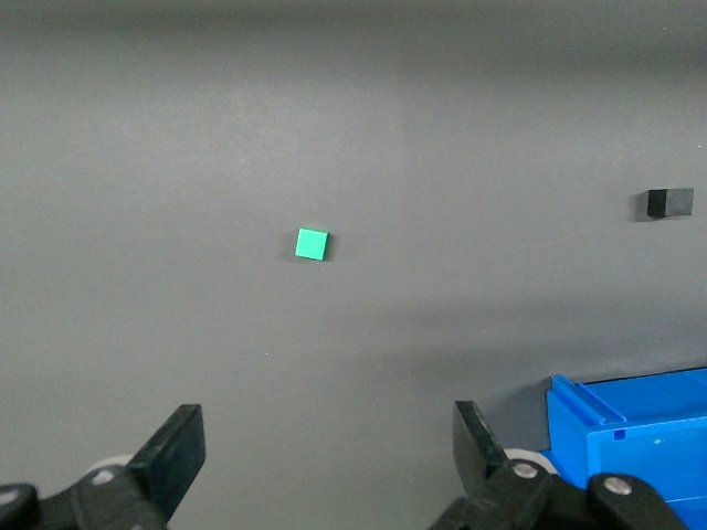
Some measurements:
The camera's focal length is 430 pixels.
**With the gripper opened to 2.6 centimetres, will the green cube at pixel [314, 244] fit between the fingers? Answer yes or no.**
No

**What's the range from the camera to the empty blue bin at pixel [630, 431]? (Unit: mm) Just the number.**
464

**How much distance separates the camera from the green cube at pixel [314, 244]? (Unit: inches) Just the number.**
22.5

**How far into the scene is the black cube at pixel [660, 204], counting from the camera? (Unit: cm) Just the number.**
56.4

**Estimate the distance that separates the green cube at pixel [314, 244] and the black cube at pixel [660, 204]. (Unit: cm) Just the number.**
46.3

